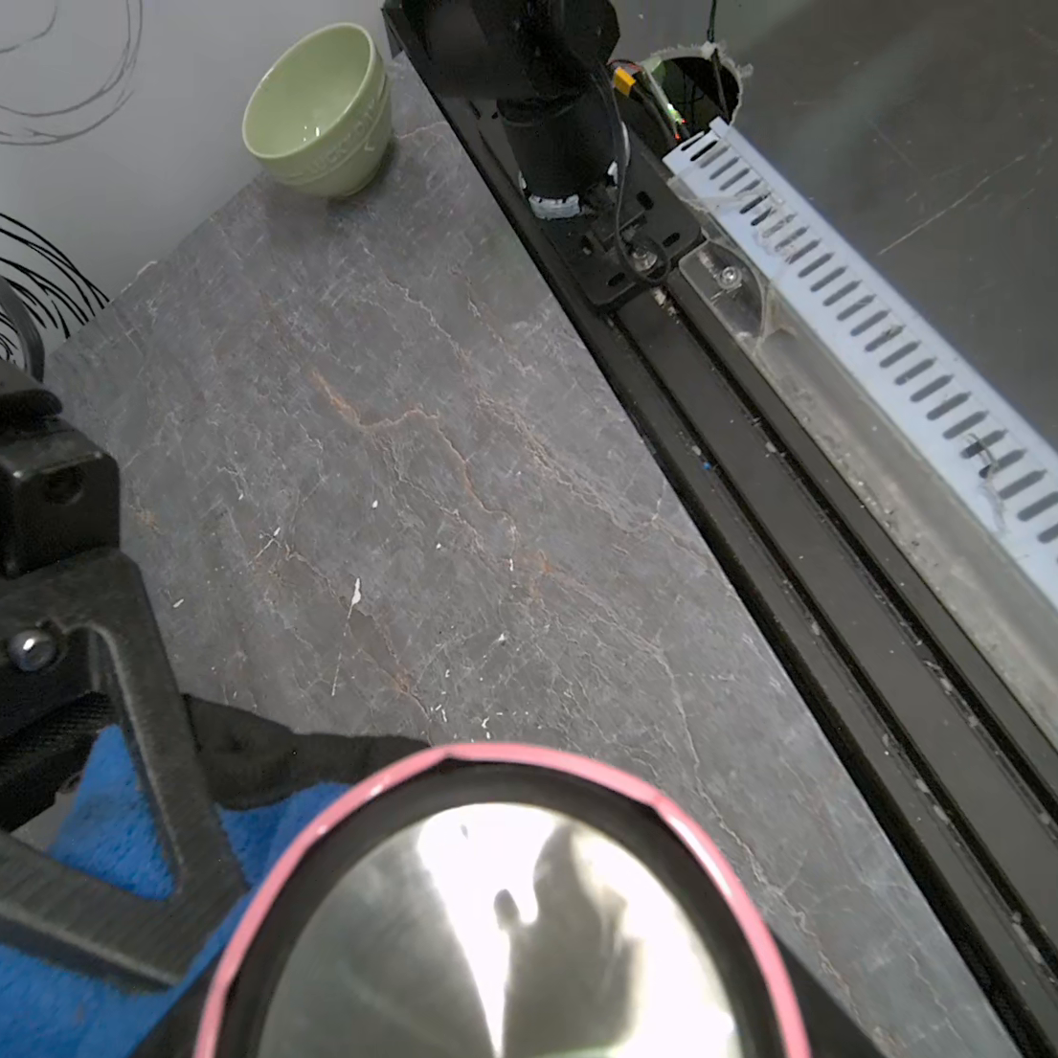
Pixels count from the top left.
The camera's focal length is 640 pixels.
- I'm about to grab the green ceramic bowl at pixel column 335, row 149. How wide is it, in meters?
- About 0.106 m
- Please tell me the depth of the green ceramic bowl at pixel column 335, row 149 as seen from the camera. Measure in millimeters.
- About 455 mm
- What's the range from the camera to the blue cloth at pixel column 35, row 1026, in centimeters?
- About 9.2 cm
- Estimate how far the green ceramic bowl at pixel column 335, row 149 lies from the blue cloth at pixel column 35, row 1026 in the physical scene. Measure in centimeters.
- About 50.4 cm
